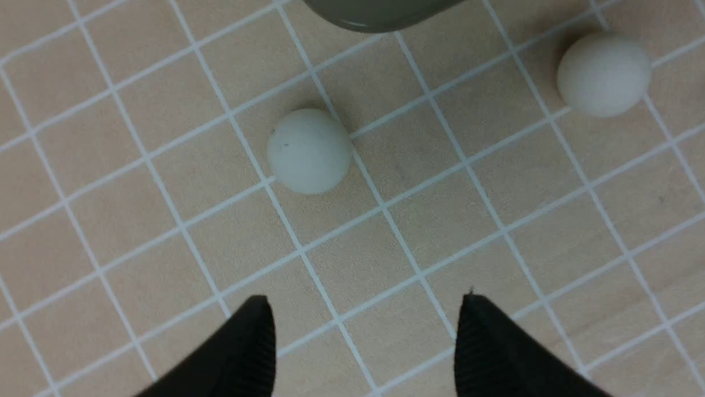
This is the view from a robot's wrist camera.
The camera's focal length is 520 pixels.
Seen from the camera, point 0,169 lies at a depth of 0.27 m.
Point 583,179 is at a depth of 0.27 m.
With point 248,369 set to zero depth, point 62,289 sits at 0.18 m.
